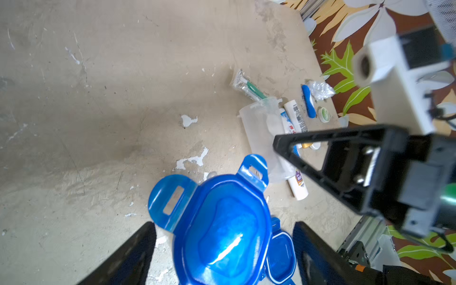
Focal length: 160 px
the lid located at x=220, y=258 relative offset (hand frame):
0.4 cm to the left / 3.5 cm down / 0.5 cm forward
